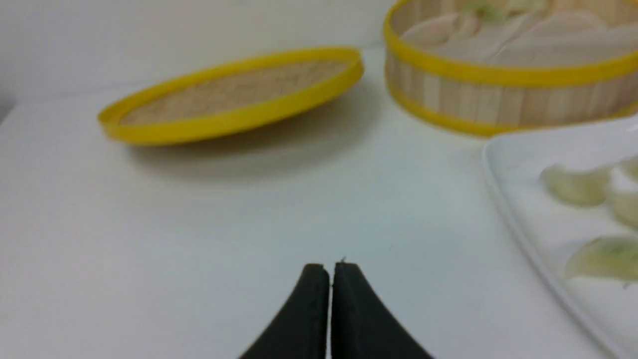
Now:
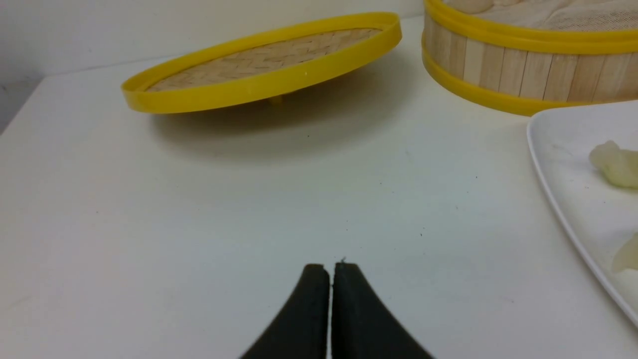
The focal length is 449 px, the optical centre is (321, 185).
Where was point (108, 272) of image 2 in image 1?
[90, 302]
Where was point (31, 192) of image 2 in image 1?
[6, 224]
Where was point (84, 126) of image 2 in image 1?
[58, 156]
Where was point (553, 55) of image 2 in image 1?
[503, 87]
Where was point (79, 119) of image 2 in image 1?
[53, 150]
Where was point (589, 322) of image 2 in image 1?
[544, 328]
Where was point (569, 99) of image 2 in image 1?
[521, 123]
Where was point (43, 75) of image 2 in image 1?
[14, 101]
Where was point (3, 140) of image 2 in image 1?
out of view
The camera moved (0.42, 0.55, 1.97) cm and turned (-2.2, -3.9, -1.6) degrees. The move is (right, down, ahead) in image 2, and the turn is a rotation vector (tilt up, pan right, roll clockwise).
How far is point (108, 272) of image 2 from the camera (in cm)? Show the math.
Same point in image 1: (90, 302)
Lens distortion: small
Corrected for the turn = (90, 302) rotated by (2.2, 3.9, 1.6) degrees = (126, 275)
Disparity in x = 126 − 108 = 18 px
Pixels from centre = 126 − 321 = -195 px
Depth = (focal length × move right − pixels from centre × move ahead) / disparity = (449 × 0.42 − (-195) × 1.97) / 18 = (188.58 − (-384.15)) / 18 = 572.73 / 18 = 31.8 cm
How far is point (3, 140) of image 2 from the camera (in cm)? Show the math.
Same point in image 1: out of view, so can't triangulate
Depth by eye ≈ 46.8 cm
